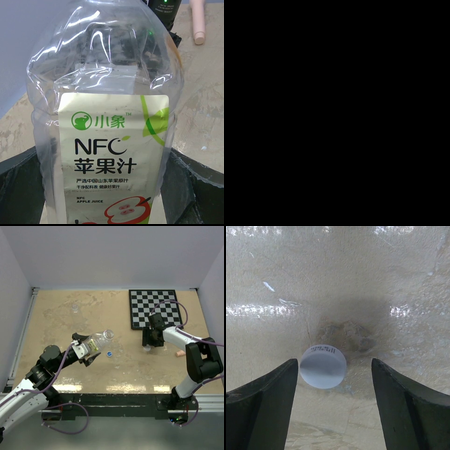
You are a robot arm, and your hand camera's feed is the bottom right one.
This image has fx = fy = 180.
Q1. I'm curious how wide the white cap at (322,366) is.
A1. 3.9 cm wide.

